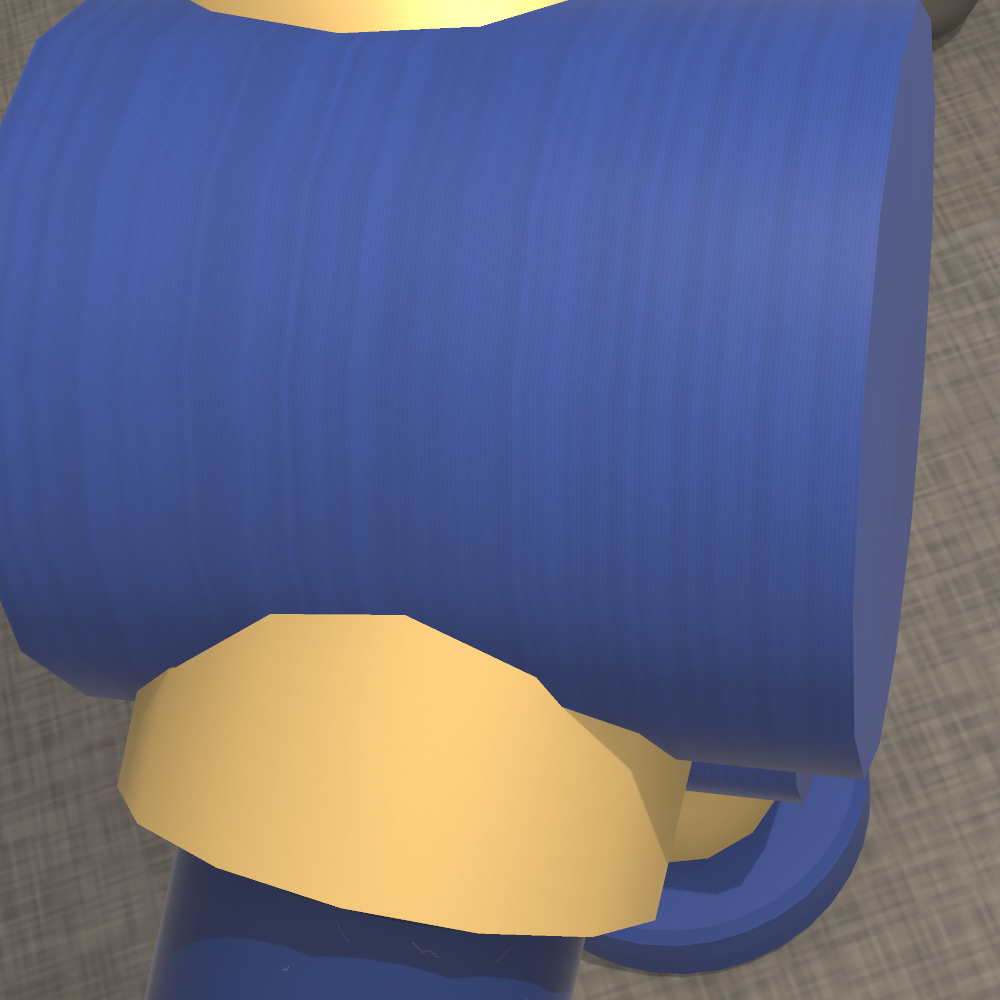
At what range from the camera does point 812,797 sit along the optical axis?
75.7 cm

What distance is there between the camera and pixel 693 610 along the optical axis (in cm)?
25.9

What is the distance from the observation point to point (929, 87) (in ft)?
1.010

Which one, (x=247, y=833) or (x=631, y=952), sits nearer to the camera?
(x=247, y=833)

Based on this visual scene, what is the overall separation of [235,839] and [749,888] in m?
0.486

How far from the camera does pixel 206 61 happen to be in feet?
0.916

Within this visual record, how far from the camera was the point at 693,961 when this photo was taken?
753mm

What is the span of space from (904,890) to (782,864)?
0.177ft

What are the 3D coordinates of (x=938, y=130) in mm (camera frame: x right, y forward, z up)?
(193, 954, 162)

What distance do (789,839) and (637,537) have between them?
51.3 centimetres

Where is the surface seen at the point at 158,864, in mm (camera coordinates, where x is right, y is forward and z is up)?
(-130, 825, -139)

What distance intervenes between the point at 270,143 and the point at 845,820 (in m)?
0.527

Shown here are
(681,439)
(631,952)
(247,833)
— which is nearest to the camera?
(681,439)

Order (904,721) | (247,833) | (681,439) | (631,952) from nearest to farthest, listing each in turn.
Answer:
(681,439) → (247,833) → (631,952) → (904,721)

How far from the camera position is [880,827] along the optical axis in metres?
0.784

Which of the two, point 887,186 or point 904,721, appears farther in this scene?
point 904,721

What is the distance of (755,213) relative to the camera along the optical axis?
250mm

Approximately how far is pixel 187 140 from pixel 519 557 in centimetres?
6.7

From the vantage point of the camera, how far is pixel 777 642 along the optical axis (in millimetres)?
259

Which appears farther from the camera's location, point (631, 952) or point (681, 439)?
point (631, 952)

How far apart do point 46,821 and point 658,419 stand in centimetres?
63.8

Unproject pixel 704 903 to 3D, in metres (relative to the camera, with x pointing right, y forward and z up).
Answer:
(0.070, 0.742, -0.138)

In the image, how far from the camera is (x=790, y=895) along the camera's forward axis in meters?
0.740
